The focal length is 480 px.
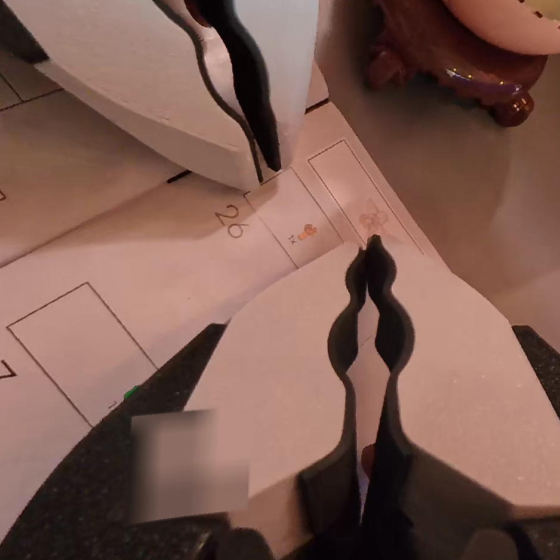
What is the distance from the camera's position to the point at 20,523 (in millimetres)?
69

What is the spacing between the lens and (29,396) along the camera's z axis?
11.1cm

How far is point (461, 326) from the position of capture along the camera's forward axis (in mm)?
89

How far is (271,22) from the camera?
0.106 meters

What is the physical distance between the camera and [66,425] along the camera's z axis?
11.1cm

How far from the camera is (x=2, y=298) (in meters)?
0.114

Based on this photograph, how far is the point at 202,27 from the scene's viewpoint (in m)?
0.142

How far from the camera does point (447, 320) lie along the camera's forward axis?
0.091 m

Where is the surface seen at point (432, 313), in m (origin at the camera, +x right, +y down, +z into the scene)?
(0.032, 0.007, 0.094)

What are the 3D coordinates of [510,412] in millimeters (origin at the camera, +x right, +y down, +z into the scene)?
(37, 21, 71)

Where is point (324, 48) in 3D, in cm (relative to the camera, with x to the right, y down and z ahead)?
(1.7, -7.6, 16.0)

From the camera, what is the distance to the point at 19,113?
0.406 ft
